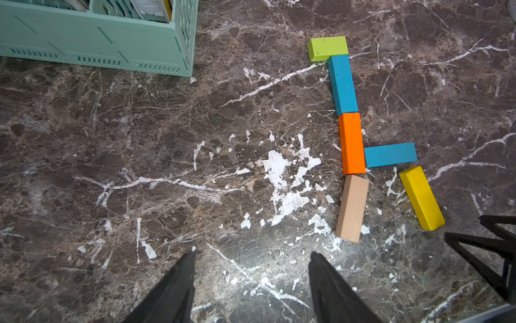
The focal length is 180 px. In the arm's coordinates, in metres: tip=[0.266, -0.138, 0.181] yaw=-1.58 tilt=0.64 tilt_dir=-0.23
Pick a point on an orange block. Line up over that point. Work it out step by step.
Orange block: at (350, 127)
Where the gripper would land: (233, 218)
Error right in the image: about 0.178 m
Error up in the image: about 0.127 m
Image right, in the arm's axes = (cos(yaw), sin(yaw)) = (cos(-1.58), sin(-1.58)) = (-0.009, -1.000)
Image up, in the arm's axes = (-sin(yaw), cos(yaw)) = (1.000, -0.009)
Move = error right * image right + error up * image up = 0.178 * (-0.009, -1.000) + 0.127 * (1.000, -0.009) = (0.125, -0.179) m
Goal = tip + move = (0.266, -0.138) + (0.125, -0.179) = (0.391, -0.317) m
Length of the move = sqrt(0.125^2 + (-0.179)^2) = 0.218 m
Lined up before moving (within 0.02 m)? 0.218 >= 0.02, so no
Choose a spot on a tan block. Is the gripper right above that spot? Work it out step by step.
Tan block: at (348, 228)
Where the gripper would land: (233, 218)
Error right in the image: about 0.166 m
Error up in the image: about -0.014 m
Image right, in the arm's axes = (cos(yaw), sin(yaw)) = (cos(-1.58), sin(-1.58)) = (-0.009, -1.000)
Image up, in the arm's axes = (-sin(yaw), cos(yaw)) = (1.000, -0.009)
Move = error right * image right + error up * image up = 0.166 * (-0.009, -1.000) + (-0.014) * (1.000, -0.009) = (-0.015, -0.166) m
Goal = tip + move = (0.266, -0.138) + (-0.015, -0.166) = (0.251, -0.304) m
Length of the move = sqrt((-0.015)^2 + (-0.166)^2) = 0.167 m
Lined up (within 0.02 m)? 0.167 >= 0.02, so no
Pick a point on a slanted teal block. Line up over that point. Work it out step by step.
Slanted teal block: at (343, 88)
Where the gripper would land: (233, 218)
Error right in the image: about 0.168 m
Error up in the image: about 0.186 m
Image right, in the arm's axes = (cos(yaw), sin(yaw)) = (cos(-1.58), sin(-1.58)) = (-0.009, -1.000)
Image up, in the arm's axes = (-sin(yaw), cos(yaw)) = (1.000, -0.009)
Move = error right * image right + error up * image up = 0.168 * (-0.009, -1.000) + 0.186 * (1.000, -0.009) = (0.184, -0.170) m
Goal = tip + move = (0.266, -0.138) + (0.184, -0.170) = (0.450, -0.308) m
Length of the move = sqrt(0.184^2 + (-0.170)^2) = 0.251 m
Lined up before moving (within 0.02 m)? 0.251 >= 0.02, so no
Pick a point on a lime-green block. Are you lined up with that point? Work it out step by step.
Lime-green block: at (325, 47)
Where the gripper would land: (233, 218)
Error right in the image: about 0.142 m
Error up in the image: about 0.247 m
Image right, in the arm's axes = (cos(yaw), sin(yaw)) = (cos(-1.58), sin(-1.58)) = (-0.009, -1.000)
Image up, in the arm's axes = (-sin(yaw), cos(yaw)) = (1.000, -0.009)
Move = error right * image right + error up * image up = 0.142 * (-0.009, -1.000) + 0.247 * (1.000, -0.009) = (0.246, -0.144) m
Goal = tip + move = (0.266, -0.138) + (0.246, -0.144) = (0.512, -0.282) m
Length of the move = sqrt(0.246^2 + (-0.144)^2) = 0.285 m
Lined up (within 0.02 m)? 0.285 >= 0.02, so no
